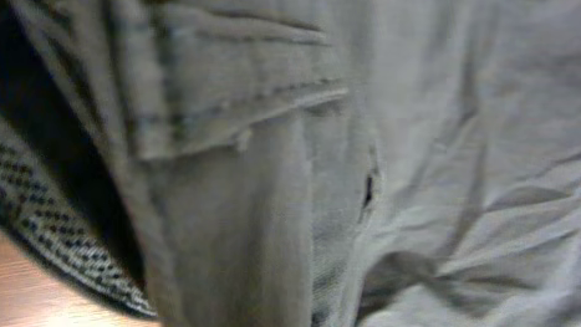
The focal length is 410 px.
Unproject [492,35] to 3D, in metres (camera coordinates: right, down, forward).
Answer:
(0.116, -0.073, 0.235)

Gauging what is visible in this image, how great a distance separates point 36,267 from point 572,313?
0.400 m

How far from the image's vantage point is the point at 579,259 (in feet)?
0.978

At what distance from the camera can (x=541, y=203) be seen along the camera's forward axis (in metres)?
0.280

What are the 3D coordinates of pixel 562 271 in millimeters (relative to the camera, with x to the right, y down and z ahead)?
(205, 81, 298)

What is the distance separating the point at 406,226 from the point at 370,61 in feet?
0.378

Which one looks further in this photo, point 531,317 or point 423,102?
point 531,317

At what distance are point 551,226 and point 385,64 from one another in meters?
0.178

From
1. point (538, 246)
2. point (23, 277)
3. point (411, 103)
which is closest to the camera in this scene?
point (411, 103)

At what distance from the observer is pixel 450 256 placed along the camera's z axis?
28.2 centimetres

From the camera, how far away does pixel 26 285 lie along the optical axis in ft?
0.886

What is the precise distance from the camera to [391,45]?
0.226 meters

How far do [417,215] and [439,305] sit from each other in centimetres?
6.6

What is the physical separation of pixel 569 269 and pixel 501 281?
56 millimetres

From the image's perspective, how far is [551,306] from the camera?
0.304 metres

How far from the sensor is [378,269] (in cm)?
27.6

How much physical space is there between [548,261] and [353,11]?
0.231 meters

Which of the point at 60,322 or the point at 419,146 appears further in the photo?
the point at 60,322

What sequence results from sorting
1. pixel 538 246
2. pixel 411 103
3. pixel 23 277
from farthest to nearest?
1. pixel 538 246
2. pixel 23 277
3. pixel 411 103

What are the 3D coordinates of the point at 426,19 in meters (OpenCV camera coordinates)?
(0.074, -0.079, 0.225)

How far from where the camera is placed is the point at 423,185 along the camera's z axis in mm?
263

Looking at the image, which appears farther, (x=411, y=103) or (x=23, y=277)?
(x=23, y=277)

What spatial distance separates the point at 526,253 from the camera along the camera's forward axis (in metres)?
0.289
